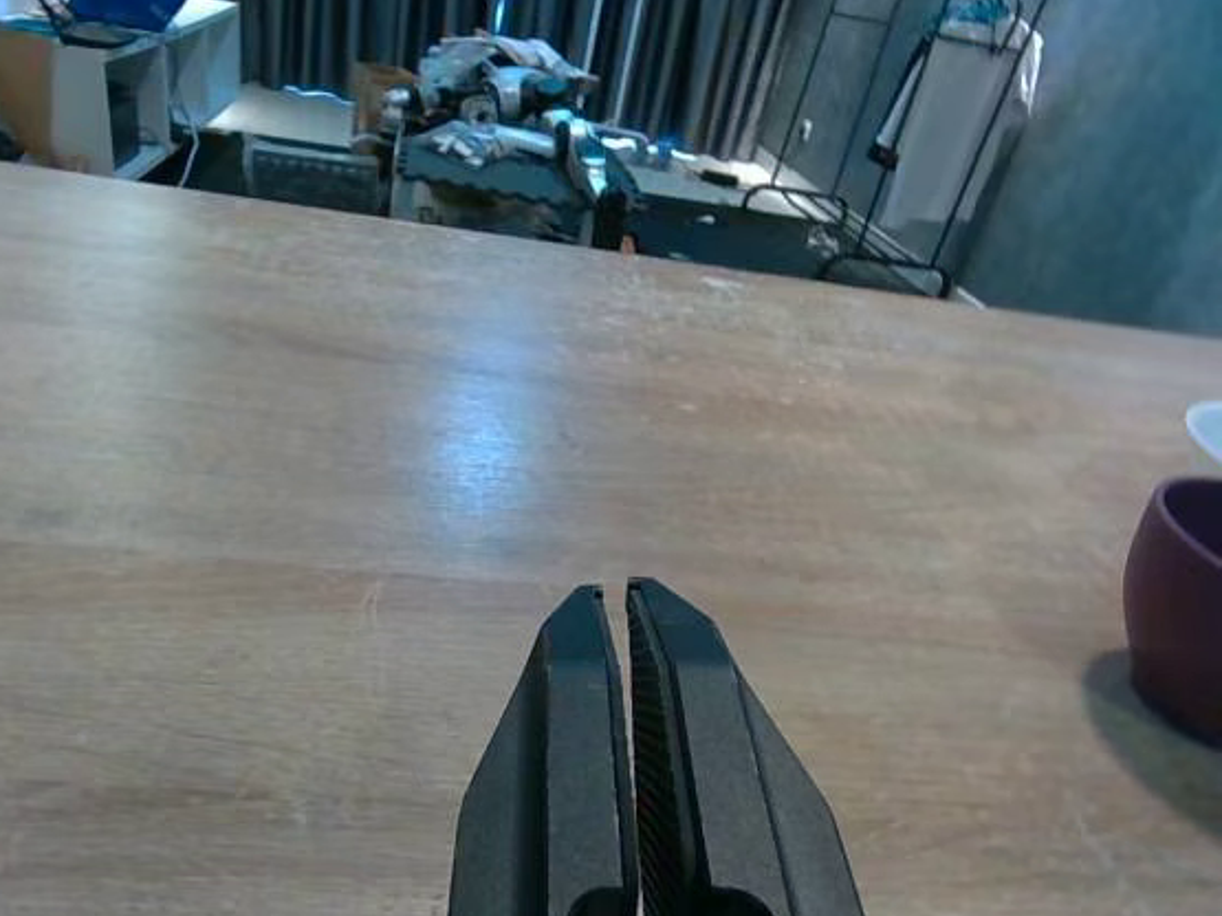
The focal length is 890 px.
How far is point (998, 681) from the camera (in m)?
0.30
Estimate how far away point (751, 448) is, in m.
0.42
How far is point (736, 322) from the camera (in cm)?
57.1
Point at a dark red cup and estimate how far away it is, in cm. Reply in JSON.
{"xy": [1174, 555], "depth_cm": 27.2}
